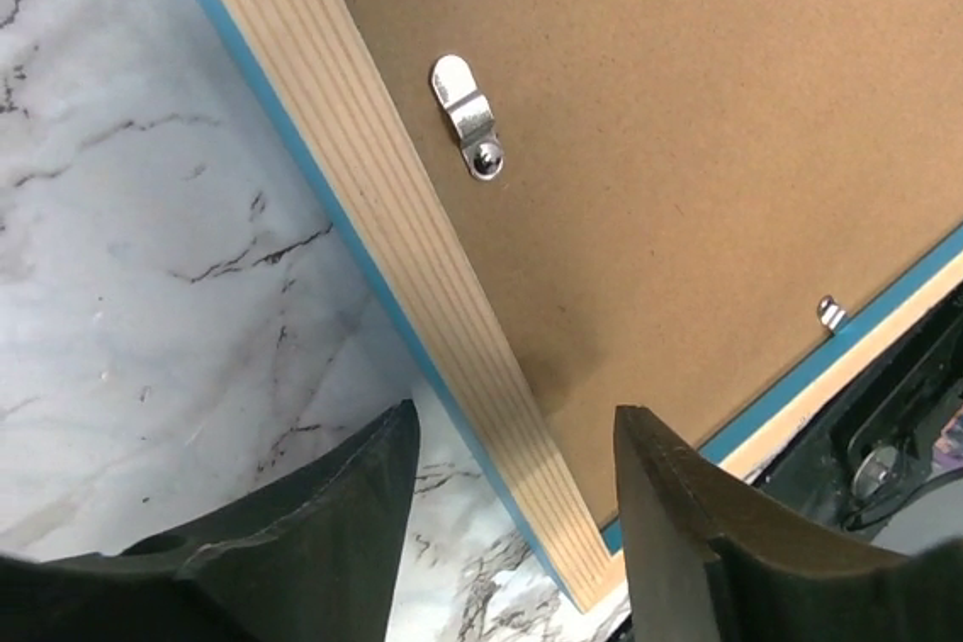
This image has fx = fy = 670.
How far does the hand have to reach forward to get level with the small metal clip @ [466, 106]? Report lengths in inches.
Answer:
The small metal clip @ [466, 106]: 1.0 in.
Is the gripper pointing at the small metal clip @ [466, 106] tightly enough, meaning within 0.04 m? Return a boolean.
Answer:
false
